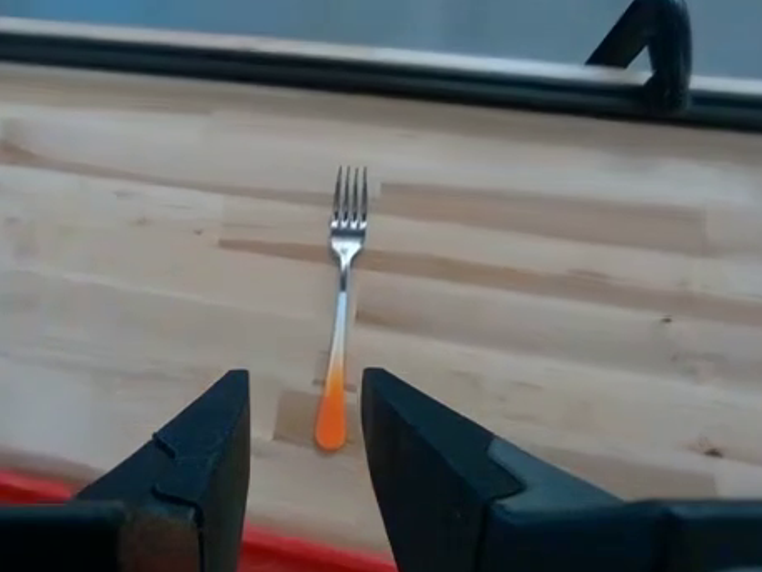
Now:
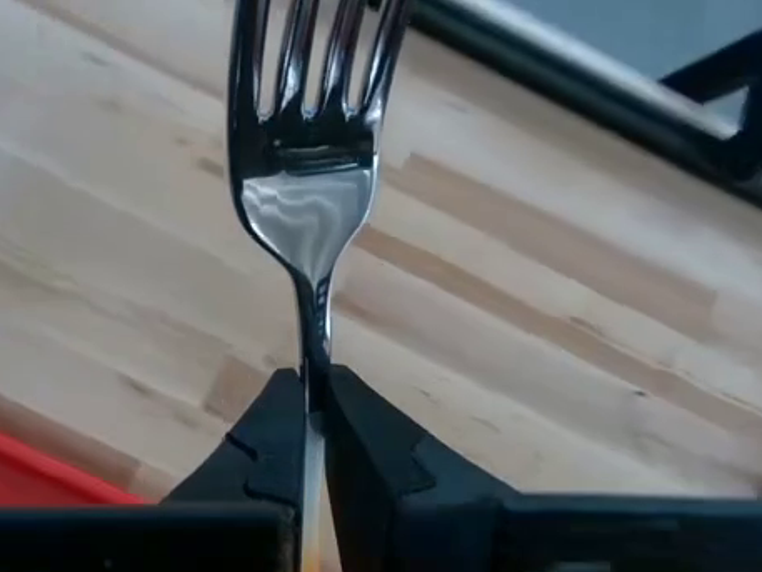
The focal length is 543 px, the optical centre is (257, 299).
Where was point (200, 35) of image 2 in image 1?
[195, 152]
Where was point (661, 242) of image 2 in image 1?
[629, 184]
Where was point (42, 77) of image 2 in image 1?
[89, 219]
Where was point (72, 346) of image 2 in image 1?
[157, 413]
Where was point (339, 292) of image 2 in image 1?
[358, 311]
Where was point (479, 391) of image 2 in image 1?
[510, 358]
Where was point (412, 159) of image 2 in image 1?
[384, 187]
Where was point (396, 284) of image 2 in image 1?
[404, 289]
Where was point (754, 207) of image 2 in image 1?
[704, 129]
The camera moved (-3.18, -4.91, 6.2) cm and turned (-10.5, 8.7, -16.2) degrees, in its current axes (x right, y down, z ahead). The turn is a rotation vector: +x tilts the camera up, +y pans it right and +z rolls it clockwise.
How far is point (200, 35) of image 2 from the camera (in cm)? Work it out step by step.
In image 1: (195, 152)
Lens distortion: small
Without the rotation = (195, 152) rotated by (10.5, -8.7, 16.2) degrees = (166, 9)
Parallax in x = 166 - 200 = -34 px
Pixels from centre = 166 - 257 = -91 px
Depth = (focal length * move right - pixels from centre * move ahead) / parallax = (543 * (-3.18) - (-91) * 6.2) / (-34) = (-1726.74 - (-564.2)) / (-34) = -1162.54 / (-34) = 34.2 cm
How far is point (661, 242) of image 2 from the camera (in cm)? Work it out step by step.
In image 1: (629, 184)
Lens distortion: small
Without the rotation = (629, 184) rotated by (10.5, -8.7, 16.2) degrees = (559, 186)
Parallax in x = 559 - 661 = -102 px
Pixels from centre = 559 - 257 = 302 px
Depth = (focal length * move right - pixels from centre * move ahead) / parallax = (543 * (-3.18) - 302 * 6.2) / (-102) = (-1726.74 - 1872.4) / (-102) = -3599.14 / (-102) = 35.3 cm
